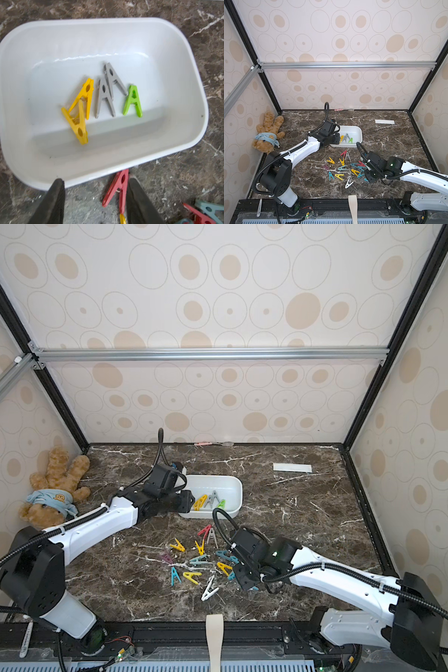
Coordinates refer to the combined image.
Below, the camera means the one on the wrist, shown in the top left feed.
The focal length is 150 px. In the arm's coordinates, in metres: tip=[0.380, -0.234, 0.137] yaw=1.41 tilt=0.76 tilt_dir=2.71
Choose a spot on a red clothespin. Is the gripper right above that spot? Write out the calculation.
Red clothespin: pixel (117, 189)
Where the gripper would land: (79, 171)
Gap right in the picture: about 0.062 m
Gap up in the picture: about -0.033 m
Picture right, in the arm's axes = (cos(yaw), sin(yaw)) = (cos(1.41), sin(1.41)) = (0.160, 0.987)
Picture up, in the arm's axes = (-sin(yaw), cos(yaw)) = (-0.987, 0.160)
Move = gap right * picture right + gap up * picture up = 0.062 * (0.160, 0.987) + (-0.033) * (-0.987, 0.160) = (0.042, 0.056) m
Target = tip + move = (0.380, -0.234) + (0.042, 0.056) = (0.422, -0.178) m
Distance to move = sqrt(0.042^2 + 0.056^2) = 0.070 m
Lined up (within 0.02 m)? 0.070 >= 0.02, so no
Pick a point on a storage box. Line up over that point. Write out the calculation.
Storage box: pixel (91, 21)
Where the gripper would land: (79, 171)
Gap right in the picture: about 0.009 m
Gap up in the picture: about 0.157 m
Picture right, in the arm's axes = (cos(yaw), sin(yaw)) = (cos(1.41), sin(1.41)) = (0.160, 0.987)
Picture up, in the arm's axes = (-sin(yaw), cos(yaw)) = (-0.987, 0.160)
Move = gap right * picture right + gap up * picture up = 0.009 * (0.160, 0.987) + 0.157 * (-0.987, 0.160) = (-0.154, 0.034) m
Target = tip + move = (0.380, -0.234) + (-0.154, 0.034) = (0.226, -0.200) m
Distance to move = sqrt((-0.154)^2 + 0.034^2) = 0.158 m
Already lined up (within 0.02 m)? 0.158 >= 0.02, so no
